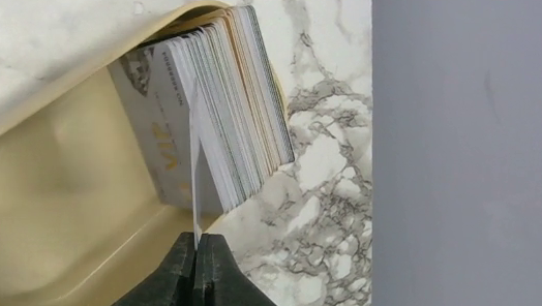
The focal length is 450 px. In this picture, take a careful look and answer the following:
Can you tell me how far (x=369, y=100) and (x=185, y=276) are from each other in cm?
33.2

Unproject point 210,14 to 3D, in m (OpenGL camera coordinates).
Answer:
(-0.030, 0.067, -0.221)

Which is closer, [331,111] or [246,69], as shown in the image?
[246,69]

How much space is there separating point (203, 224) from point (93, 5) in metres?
0.127

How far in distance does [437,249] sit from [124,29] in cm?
32.9

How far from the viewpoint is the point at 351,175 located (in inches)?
15.49

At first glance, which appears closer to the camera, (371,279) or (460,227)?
(460,227)

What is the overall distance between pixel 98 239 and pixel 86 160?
0.043 m

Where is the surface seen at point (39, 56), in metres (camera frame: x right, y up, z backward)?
(-0.111, 0.047, -0.208)

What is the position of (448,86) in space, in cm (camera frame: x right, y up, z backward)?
(14.6, 5.5, -39.5)

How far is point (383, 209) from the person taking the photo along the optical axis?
1.410 feet

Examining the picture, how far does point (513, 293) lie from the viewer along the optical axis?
1.239 ft

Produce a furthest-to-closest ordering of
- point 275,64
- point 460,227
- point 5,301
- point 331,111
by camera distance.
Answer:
point 460,227 > point 331,111 > point 275,64 > point 5,301

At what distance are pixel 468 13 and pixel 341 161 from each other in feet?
0.496

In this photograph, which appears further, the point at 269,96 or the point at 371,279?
the point at 371,279

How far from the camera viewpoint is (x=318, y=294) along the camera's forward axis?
371 millimetres

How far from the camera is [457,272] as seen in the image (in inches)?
16.08

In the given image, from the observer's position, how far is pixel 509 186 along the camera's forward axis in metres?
0.372

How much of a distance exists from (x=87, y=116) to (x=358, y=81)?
0.791ft

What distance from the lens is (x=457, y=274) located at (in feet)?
1.340

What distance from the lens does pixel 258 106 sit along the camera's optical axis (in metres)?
0.233

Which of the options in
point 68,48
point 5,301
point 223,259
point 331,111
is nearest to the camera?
point 223,259

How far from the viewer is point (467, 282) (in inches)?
15.89
